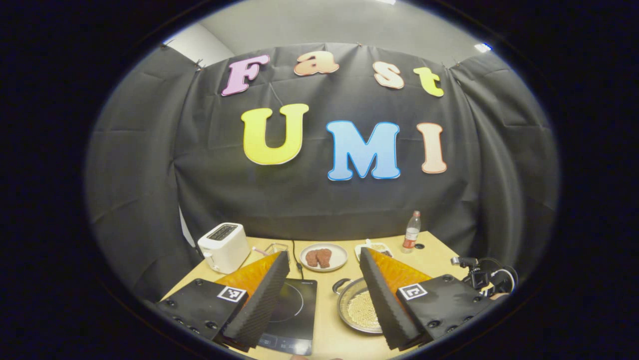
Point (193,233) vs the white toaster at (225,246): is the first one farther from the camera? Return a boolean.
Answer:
True
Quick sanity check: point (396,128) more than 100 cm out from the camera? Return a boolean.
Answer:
False
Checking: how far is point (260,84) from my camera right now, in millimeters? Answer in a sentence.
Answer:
From the viewpoint of this photo, point (260,84) is 723 mm away.
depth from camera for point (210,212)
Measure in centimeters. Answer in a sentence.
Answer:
From the lens, point (210,212) is about 82.3 cm away.
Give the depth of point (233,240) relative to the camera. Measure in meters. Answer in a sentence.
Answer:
In this image, the depth of point (233,240) is roughly 0.575 m.
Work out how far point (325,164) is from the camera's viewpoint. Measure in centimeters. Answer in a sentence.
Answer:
Point (325,164) sits 79.4 cm from the camera.
